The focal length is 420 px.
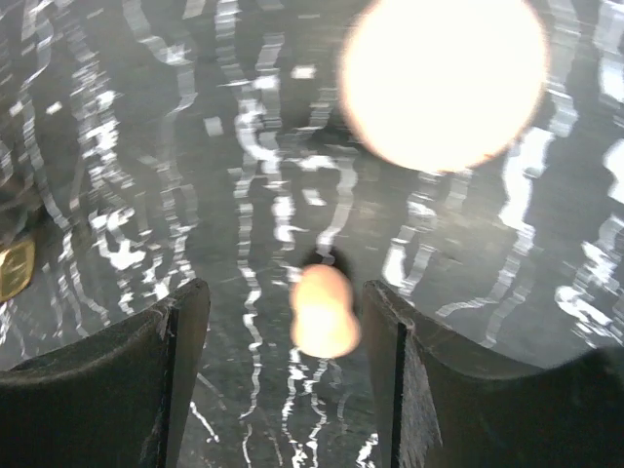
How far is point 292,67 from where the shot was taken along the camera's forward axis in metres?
0.218

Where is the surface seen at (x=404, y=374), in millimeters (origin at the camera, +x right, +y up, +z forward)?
(19, -29, 87)

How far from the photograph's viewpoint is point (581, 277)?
23.4cm

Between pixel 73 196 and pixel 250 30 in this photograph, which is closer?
pixel 250 30

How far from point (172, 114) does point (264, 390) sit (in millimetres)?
202

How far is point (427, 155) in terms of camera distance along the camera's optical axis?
0.688 feet

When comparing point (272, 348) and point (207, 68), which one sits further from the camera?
point (272, 348)

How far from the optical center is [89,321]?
0.315m

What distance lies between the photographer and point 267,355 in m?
0.296

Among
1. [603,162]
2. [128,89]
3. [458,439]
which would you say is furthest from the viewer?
[128,89]

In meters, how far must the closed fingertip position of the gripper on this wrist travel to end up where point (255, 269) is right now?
0.124

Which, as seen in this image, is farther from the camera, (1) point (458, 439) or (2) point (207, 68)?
(2) point (207, 68)

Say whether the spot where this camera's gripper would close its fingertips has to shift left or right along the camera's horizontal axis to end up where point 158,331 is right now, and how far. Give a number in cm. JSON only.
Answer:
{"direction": "left", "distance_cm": 2.5}

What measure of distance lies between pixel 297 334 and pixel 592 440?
21.6cm

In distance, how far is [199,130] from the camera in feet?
0.788

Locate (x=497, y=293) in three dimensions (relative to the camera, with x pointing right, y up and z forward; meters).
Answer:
(0.108, -0.035, 0.247)

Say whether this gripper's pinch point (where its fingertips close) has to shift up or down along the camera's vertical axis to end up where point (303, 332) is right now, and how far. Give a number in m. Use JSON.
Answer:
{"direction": "down", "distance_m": 0.038}

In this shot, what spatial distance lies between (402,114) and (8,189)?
0.261m

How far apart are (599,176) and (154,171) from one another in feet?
0.799

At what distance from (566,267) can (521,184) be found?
0.056 meters

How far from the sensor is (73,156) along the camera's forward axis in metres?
0.261

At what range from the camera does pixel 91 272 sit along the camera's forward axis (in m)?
0.295

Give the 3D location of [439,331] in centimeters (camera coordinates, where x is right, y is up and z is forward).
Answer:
(2.9, -2.2, 9.5)

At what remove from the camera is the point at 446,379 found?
6.4 centimetres

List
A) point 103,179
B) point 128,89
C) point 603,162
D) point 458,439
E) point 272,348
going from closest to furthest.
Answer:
point 458,439, point 603,162, point 128,89, point 103,179, point 272,348

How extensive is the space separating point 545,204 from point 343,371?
164mm

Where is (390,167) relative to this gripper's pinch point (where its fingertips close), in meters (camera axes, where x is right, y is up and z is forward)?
(0.053, 0.055, 0.080)
